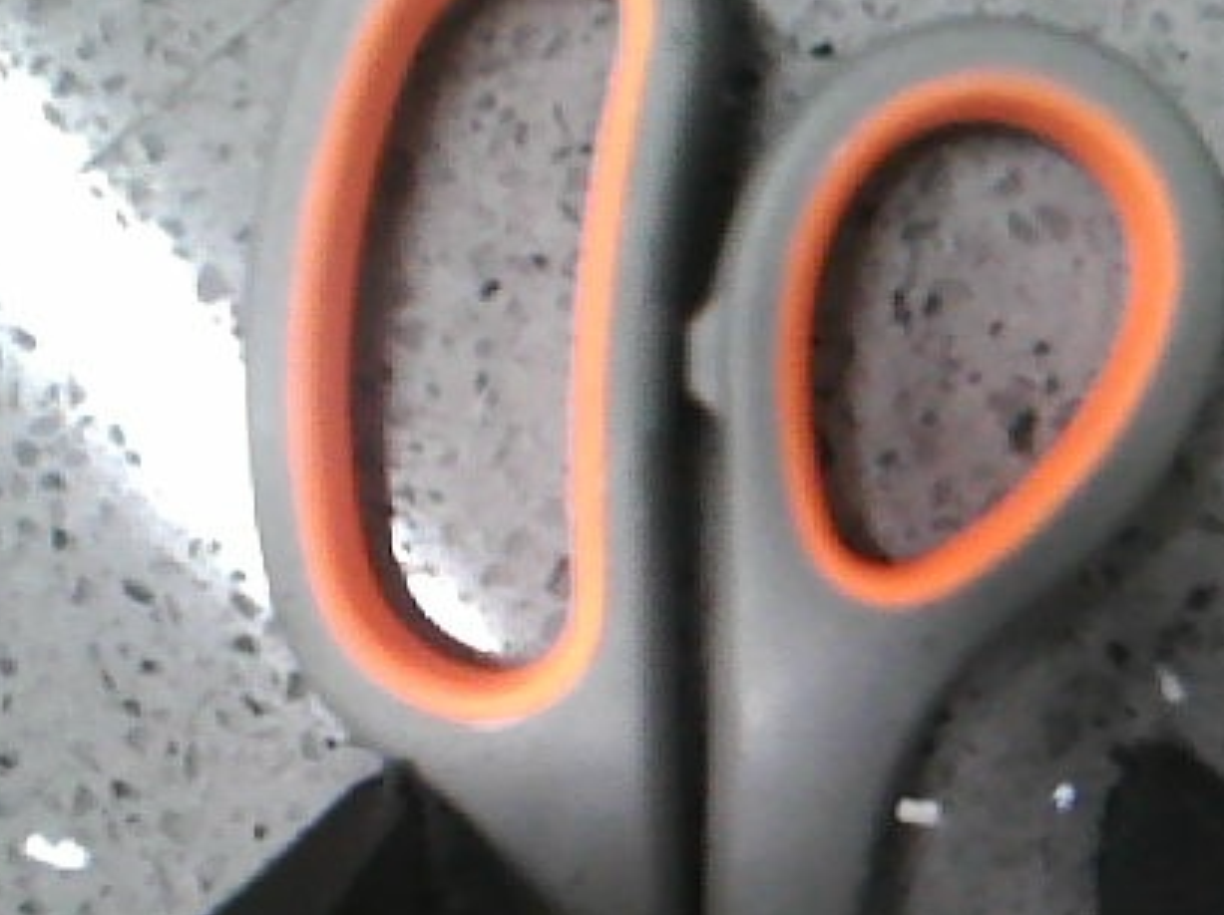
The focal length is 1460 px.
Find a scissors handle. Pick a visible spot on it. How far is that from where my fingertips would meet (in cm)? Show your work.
Where the fingertips would meet: pixel (786, 869), depth: about 11.7 cm
Scissors handle: pixel (549, 749), depth: about 11.6 cm
Forward = object depth - fingertip depth = 11.6 - 11.7 = -0.1 cm
Right of the fingertips: about -1.9 cm
Down from the fingertips: about -1.0 cm
Total distance = sqrt(forward^2 + right^2 + down^2) = sqrt((-0.1)^2 + (-1.9)^2 + (-1.0)^2) = 2.1 cm
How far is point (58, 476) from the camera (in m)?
0.125
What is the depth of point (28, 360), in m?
0.125
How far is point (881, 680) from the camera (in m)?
0.116
